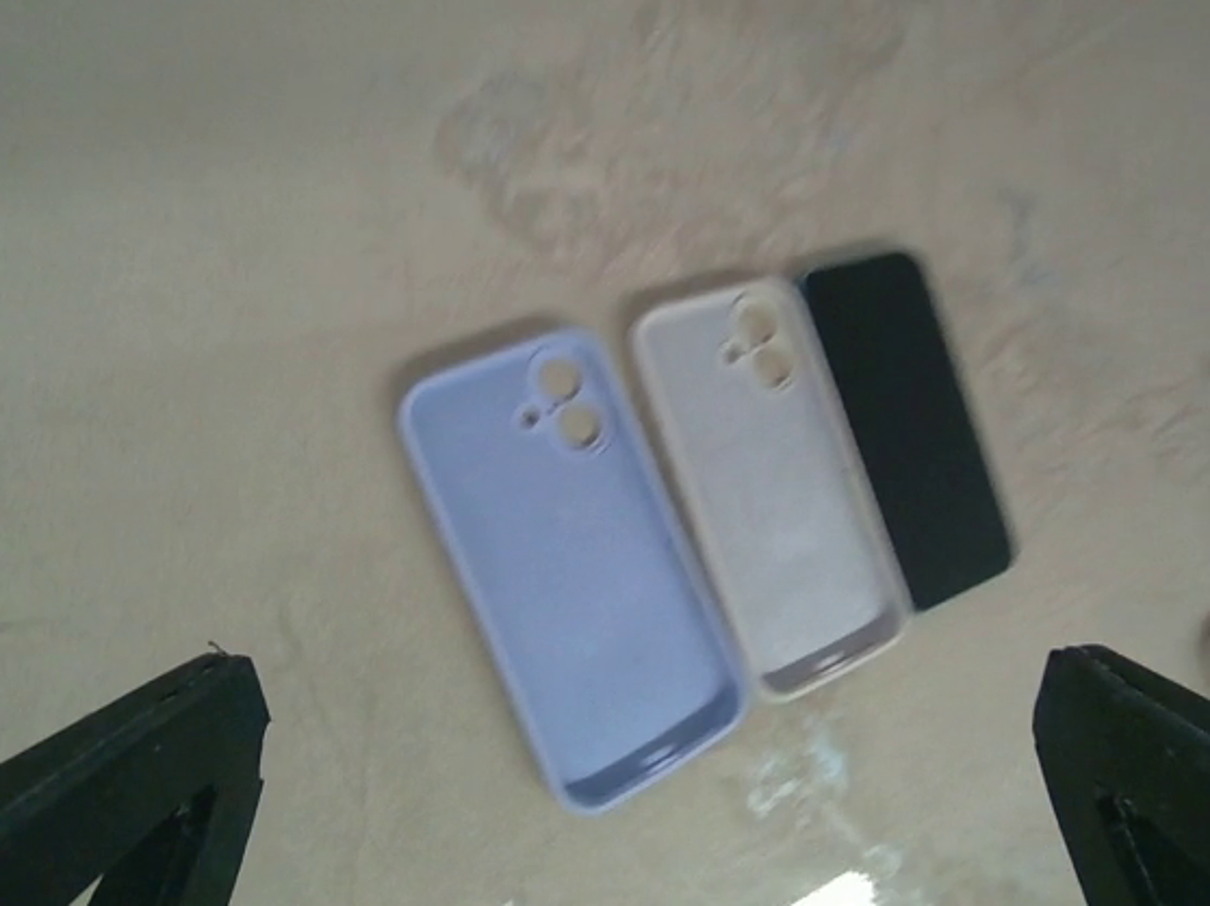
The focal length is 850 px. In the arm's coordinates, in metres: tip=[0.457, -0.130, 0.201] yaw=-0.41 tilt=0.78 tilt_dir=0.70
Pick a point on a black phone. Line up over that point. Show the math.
Black phone: at (872, 306)
Going straight down, the gripper lands at: (405, 637)
Gap right in the image ≈ 0.184 m
Gap up in the image ≈ 0.130 m
Image right, in the arm's axes = (cos(yaw), sin(yaw)) = (cos(-0.41), sin(-0.41)) = (0.917, -0.399)
Image up, in the arm's axes = (-sin(yaw), cos(yaw)) = (0.399, 0.917)
Move = gap right × image right + gap up × image up = 0.184 × (0.917, -0.399) + 0.130 × (0.399, 0.917) = (0.221, 0.046) m
Target = tip + move = (0.457, -0.130) + (0.221, 0.046) = (0.678, -0.084) m
Distance to move = √(0.221² + 0.046²) = 0.226 m
Already lined up (within 0.02 m)? 0.226 ≥ 0.02, so no
